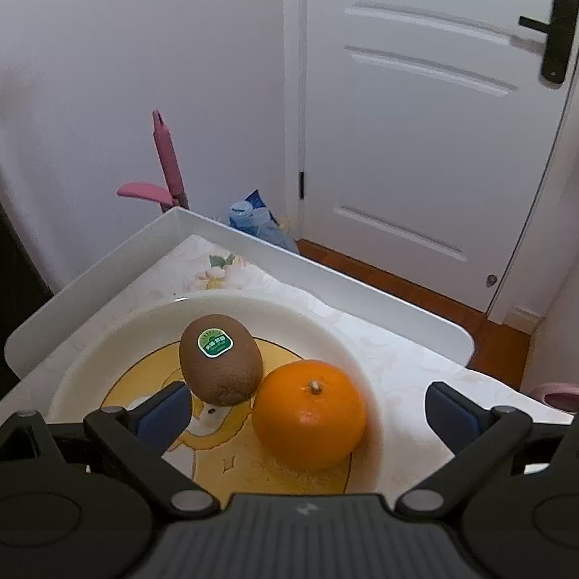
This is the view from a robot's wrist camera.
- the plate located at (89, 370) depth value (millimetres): 224
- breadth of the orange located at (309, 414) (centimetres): 6.0
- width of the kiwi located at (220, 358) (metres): 0.050
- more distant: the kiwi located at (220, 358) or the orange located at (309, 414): kiwi
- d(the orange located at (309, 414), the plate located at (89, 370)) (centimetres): 14.7
